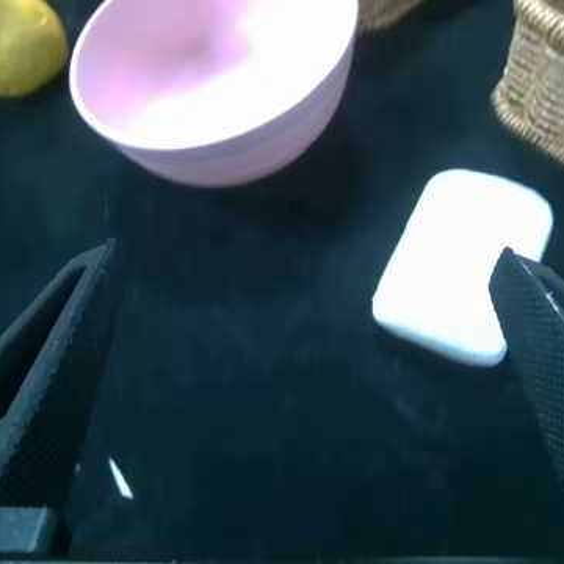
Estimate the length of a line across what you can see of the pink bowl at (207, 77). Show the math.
Actual size ≈ 13.5 cm
Opposite edges: (71, 93), (342, 93)
Apparent size = 342 - 71 = 271 px
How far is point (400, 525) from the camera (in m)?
0.206
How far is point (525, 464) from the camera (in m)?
0.205
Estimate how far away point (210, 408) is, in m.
0.245
